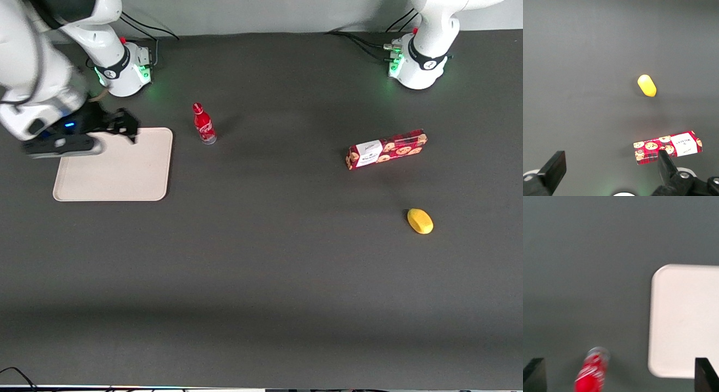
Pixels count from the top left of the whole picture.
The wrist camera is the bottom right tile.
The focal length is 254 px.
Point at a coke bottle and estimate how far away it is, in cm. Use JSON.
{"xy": [589, 383], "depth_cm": 49.5}
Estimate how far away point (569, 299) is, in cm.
56.4
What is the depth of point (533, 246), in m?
0.538
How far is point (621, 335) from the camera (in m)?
0.582
